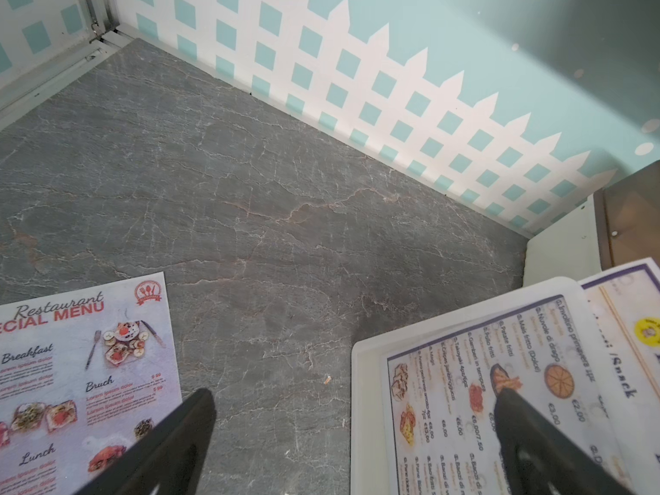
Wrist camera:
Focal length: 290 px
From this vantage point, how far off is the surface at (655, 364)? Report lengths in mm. 131 millimetres
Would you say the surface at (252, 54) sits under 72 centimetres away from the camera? yes
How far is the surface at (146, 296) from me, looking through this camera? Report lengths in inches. 11.2 inches
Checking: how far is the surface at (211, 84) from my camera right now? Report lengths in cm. 43.5 centimetres
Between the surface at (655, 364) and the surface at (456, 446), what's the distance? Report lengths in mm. 121 millimetres
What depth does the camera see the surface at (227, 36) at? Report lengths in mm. 440 millimetres
